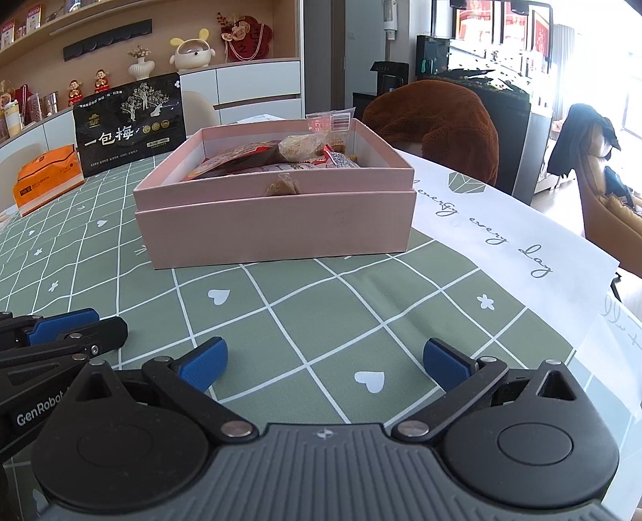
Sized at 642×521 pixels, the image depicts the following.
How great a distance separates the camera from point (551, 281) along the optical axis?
0.645 ft

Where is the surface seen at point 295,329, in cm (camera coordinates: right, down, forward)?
(-1.6, 3.4, 16.9)

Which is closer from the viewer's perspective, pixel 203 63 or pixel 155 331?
pixel 155 331

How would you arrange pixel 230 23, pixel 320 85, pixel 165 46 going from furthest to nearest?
pixel 320 85
pixel 230 23
pixel 165 46

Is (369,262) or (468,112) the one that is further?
(468,112)

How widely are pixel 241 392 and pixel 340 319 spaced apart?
71mm

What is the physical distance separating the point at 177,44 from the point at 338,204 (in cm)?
156.6

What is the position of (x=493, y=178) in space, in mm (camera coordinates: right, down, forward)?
(540, -293, 811)

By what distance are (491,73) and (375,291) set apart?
2.215 m

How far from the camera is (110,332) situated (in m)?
0.140

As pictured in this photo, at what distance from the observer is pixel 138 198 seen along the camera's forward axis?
176 millimetres

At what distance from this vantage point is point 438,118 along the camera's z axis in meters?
0.804

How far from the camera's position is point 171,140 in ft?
1.655

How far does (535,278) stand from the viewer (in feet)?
0.662

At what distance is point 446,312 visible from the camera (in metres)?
0.177

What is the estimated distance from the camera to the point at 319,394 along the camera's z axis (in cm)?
13.6

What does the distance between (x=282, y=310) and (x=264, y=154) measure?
0.155 metres
